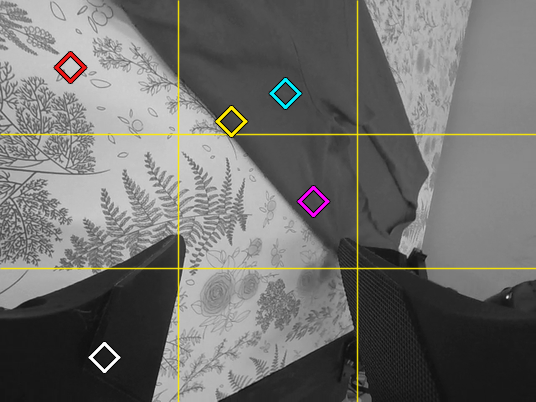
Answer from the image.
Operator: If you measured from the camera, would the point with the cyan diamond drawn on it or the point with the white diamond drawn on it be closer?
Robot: The point with the white diamond drawn on it
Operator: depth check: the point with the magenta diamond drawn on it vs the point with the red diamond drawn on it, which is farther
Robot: The point with the magenta diamond drawn on it
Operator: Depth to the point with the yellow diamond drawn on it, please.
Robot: 0.260 metres
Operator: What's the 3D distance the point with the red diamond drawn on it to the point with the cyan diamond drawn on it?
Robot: 0.176 metres
